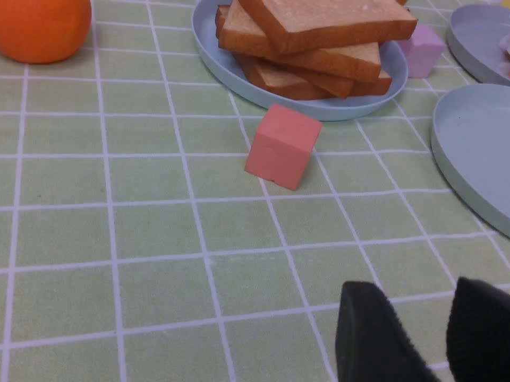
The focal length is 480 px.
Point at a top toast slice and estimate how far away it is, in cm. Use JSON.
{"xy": [328, 18], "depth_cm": 33.3}
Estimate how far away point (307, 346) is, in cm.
23.1
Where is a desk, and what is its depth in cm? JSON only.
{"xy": [100, 239], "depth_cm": 24.8}
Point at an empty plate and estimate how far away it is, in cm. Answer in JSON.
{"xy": [499, 153], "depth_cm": 37.5}
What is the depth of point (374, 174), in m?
0.330
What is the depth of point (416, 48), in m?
0.410
